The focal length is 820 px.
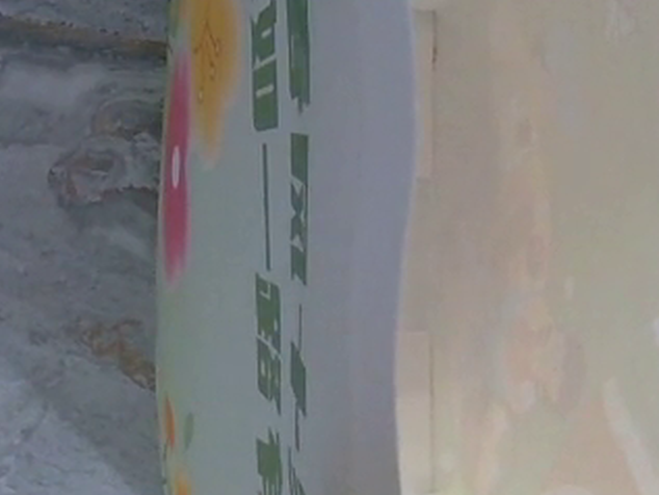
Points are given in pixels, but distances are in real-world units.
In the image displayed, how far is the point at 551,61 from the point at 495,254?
0.075 metres

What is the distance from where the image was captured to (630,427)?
232mm

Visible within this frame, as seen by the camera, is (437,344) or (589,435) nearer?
(589,435)

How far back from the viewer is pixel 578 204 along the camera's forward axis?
0.253 meters

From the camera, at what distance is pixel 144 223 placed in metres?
0.313

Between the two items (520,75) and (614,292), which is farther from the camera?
(520,75)

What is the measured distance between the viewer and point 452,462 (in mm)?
329

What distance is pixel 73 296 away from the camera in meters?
0.306

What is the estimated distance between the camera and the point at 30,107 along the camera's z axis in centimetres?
30.1

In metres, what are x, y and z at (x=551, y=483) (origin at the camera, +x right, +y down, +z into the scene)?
(0.072, 0.076, 0.265)

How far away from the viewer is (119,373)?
0.310 meters

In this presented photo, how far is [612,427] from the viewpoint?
24.0cm

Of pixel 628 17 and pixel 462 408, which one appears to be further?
pixel 462 408

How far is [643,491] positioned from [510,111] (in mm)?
128

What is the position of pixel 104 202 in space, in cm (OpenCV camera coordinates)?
(-8.6, -1.7, 30.9)

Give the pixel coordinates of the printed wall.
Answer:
(292,169)

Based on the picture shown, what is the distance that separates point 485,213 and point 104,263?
0.472 feet

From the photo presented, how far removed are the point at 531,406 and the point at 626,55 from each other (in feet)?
0.396
